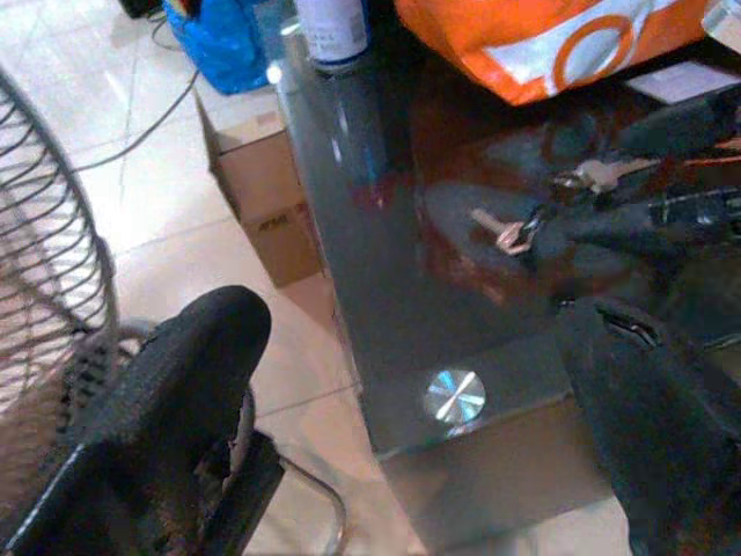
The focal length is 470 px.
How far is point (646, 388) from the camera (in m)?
0.071
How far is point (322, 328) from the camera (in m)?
0.936
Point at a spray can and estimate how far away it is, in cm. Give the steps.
Location: (336, 29)
Endpoints: (306, 36), (368, 36)
Span in pixels = 368 - 306 = 62 px
Real span ≈ 5.7 cm
Distance = focal length * real span / span in pixels = 470 * 5.7 / 62 = 43.2 cm
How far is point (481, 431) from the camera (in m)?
0.240
